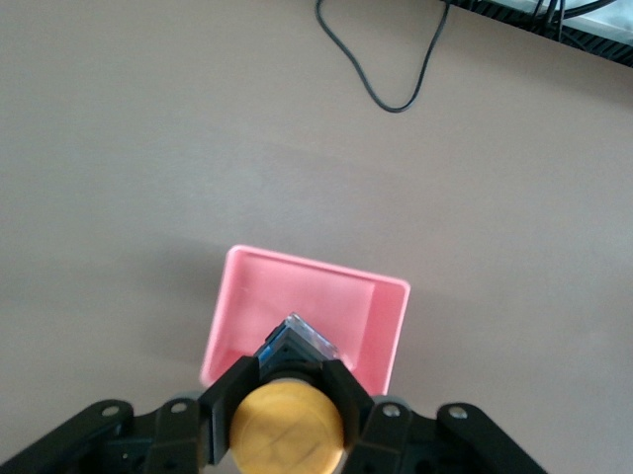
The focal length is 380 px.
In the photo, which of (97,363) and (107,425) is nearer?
(107,425)

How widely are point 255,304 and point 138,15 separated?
283 mm

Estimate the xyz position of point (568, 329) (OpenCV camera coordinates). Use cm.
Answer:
(26.1, 9.5, 39.7)

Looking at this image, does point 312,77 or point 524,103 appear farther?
point 524,103

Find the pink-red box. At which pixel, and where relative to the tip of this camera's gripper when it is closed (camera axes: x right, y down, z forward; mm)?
(326, 297), offset (18, -4, 199)

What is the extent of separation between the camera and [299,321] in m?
0.199

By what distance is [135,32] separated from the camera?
0.342m

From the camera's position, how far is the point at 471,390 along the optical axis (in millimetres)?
385

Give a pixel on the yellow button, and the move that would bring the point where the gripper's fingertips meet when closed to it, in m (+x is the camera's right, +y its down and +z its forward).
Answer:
[287, 431], offset (0.001, 0.002, -0.041)

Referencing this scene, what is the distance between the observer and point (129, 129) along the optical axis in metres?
0.342

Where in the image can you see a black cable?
(396, 109)

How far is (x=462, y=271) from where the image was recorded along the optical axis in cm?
38.2

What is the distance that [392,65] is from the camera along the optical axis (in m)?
0.371

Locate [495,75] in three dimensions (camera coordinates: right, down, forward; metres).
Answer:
(0.178, -0.165, 0.384)

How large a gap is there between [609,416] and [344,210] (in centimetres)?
36.0

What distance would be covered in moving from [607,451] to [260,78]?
1.720ft

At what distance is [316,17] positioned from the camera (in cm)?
36.2

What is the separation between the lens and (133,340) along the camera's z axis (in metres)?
0.344

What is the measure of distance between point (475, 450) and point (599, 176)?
1.363 feet

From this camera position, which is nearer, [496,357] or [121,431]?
[121,431]
